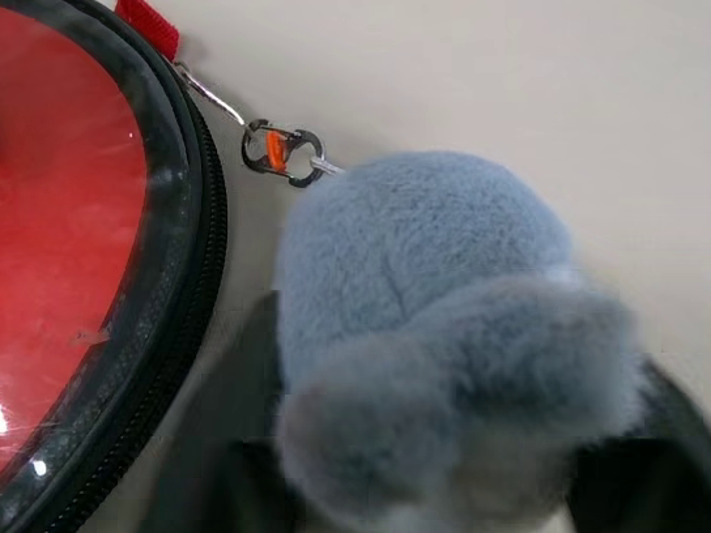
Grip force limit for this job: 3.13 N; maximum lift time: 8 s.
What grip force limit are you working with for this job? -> The grip force limit for this job is 3.13 N.
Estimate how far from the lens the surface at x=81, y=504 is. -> 0.112 m
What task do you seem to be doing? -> I seem to be reaching for or handling a fuzzy plush item that is clipped to a zippered case.
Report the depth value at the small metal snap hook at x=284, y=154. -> 0.163 m
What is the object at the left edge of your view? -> It is a red case or pouch with a black zippered rim.
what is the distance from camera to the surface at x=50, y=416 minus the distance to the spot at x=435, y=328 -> 0.056 m
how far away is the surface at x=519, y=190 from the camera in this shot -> 0.081 m
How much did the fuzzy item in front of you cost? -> I can't tell what it cost from this photo.
